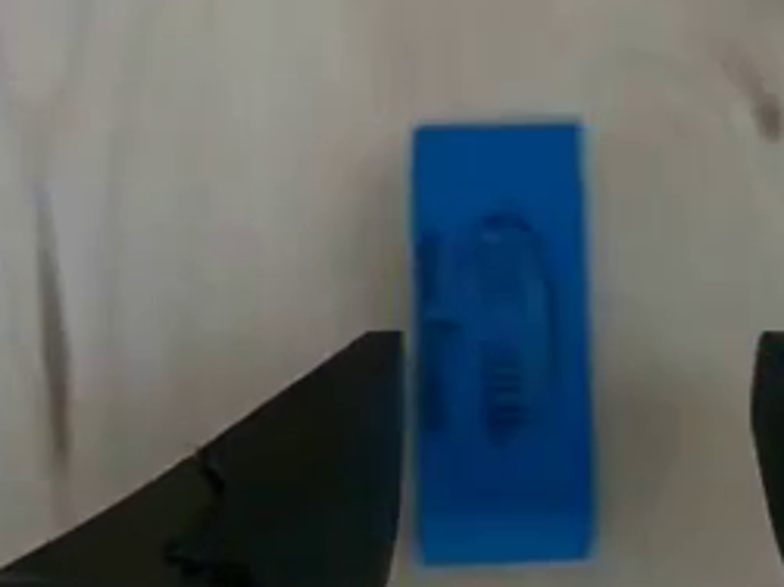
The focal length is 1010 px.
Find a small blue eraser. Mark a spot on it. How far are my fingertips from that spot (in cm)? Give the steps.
Where the fingertips would meet: at (552, 380), depth: about 11.0 cm
Small blue eraser: at (501, 213), depth: about 11.5 cm
Ahead = object depth - fingertip depth = 11.5 - 11.0 = 0.5 cm
Right of the fingertips: about -0.5 cm
Down from the fingertips: about -1.8 cm
Total distance = sqrt(ahead^2 + right^2 + down^2) = sqrt(0.5^2 + (-0.5)^2 + (-1.8)^2) = 1.9 cm
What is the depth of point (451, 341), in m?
0.11
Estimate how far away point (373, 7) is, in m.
0.12
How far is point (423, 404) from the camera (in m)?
0.11
